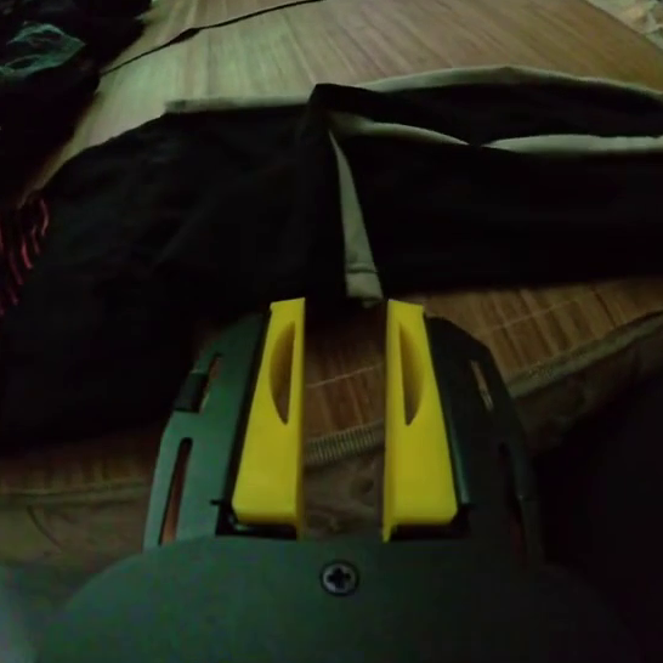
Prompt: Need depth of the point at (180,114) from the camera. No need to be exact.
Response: About 15 in.

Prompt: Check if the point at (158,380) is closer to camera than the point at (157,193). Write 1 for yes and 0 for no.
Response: 1

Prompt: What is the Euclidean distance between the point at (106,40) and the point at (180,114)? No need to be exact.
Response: About 28 in.

